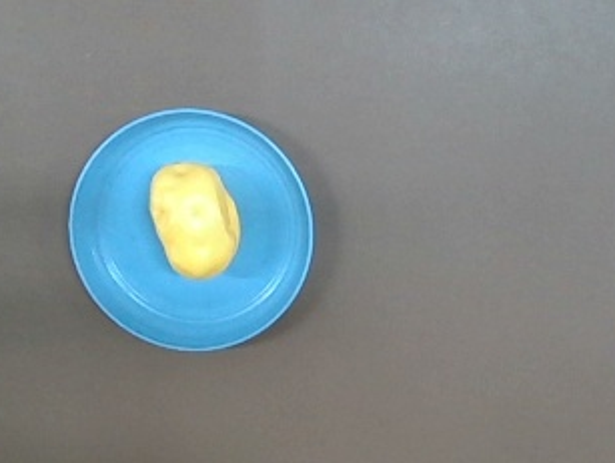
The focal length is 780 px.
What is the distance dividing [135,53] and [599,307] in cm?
43.5

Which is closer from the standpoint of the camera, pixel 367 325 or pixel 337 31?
pixel 337 31

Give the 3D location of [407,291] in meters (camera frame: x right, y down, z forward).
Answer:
(0.084, 0.050, 0.647)

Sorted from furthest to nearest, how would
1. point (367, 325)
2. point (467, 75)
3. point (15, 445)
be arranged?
point (15, 445)
point (367, 325)
point (467, 75)

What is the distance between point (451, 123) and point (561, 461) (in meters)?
0.31

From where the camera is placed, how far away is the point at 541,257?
2.081 ft

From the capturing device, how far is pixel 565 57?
1.985 ft

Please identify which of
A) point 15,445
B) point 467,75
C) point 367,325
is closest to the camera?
point 467,75

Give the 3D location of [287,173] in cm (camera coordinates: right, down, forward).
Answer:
(-1.5, -4.6, 61.8)

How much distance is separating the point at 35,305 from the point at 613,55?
0.52 meters

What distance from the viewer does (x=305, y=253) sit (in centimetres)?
62.8

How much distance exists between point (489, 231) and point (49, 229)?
36.8cm

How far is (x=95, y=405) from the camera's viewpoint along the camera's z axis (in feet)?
2.24

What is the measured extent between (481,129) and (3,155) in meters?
0.40

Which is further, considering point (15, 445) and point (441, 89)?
point (15, 445)

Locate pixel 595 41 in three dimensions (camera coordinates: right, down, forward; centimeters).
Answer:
(22.7, -15.0, 60.1)

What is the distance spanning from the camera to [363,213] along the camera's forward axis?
0.64 m

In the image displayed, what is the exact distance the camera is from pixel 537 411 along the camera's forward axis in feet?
2.16

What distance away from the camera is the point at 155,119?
2.026 ft

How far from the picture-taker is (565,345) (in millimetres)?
646

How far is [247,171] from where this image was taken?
2.061 ft

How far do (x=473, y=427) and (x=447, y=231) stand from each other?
0.570ft
